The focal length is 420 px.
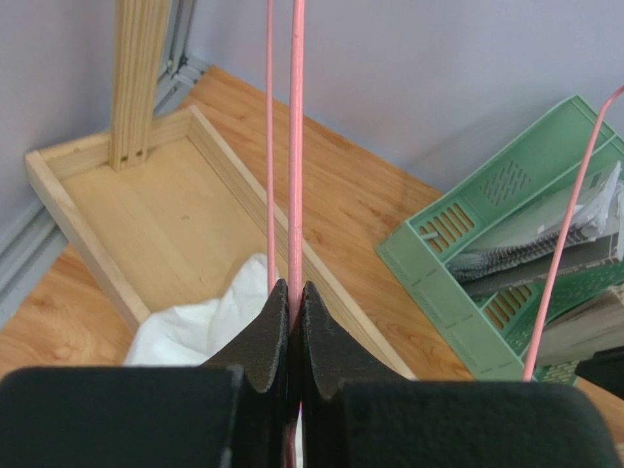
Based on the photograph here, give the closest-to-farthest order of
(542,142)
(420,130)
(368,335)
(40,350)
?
(40,350), (368,335), (542,142), (420,130)

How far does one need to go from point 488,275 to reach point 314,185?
0.302 meters

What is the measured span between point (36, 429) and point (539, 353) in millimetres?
740

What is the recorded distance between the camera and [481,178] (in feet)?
2.560

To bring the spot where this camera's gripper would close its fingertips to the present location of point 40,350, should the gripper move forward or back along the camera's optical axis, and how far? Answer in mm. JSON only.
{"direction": "forward", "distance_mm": 280}

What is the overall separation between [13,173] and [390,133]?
585 mm

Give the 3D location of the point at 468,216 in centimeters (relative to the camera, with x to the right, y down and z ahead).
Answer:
(30.1, -3.4, 81.9)

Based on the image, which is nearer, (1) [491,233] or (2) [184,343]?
(2) [184,343]

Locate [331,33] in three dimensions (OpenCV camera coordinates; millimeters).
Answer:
(31, -316, 666)

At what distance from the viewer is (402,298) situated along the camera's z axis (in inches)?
26.09

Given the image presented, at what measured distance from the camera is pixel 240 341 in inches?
3.62

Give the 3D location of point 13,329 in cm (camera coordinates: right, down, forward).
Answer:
(-31.3, 10.0, 42.8)

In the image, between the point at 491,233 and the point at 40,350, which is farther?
the point at 491,233

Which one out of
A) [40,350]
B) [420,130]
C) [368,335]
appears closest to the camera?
[40,350]

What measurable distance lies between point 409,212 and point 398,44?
0.922ft

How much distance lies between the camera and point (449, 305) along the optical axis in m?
0.621

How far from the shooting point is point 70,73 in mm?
478

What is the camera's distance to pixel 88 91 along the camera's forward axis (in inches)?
21.09

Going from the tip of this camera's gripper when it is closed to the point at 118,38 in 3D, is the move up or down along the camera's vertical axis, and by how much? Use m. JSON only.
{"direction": "up", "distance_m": 0.207}

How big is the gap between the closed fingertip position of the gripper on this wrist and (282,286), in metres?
0.013

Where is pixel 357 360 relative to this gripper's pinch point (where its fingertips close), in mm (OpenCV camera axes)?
(14, 4, -66)

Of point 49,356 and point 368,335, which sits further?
point 368,335

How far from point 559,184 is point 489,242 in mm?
153

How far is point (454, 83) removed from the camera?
2.217 feet

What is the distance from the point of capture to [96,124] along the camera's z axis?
60.2cm

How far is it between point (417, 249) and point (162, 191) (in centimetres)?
37.2

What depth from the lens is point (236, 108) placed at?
722 mm
